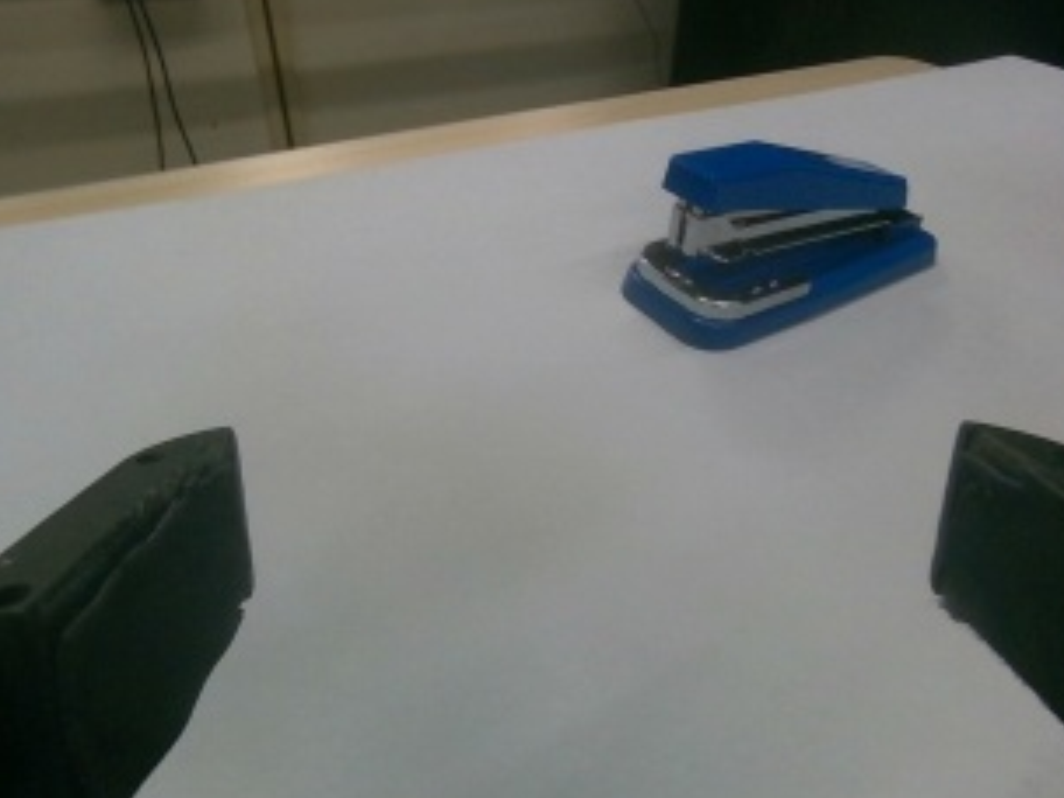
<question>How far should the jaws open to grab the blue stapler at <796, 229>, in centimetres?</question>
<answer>Approximately 6.6 cm</answer>
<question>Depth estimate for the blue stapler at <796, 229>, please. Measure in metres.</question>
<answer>Approximately 0.288 m</answer>
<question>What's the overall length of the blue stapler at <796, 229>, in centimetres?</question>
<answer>Approximately 11.3 cm</answer>
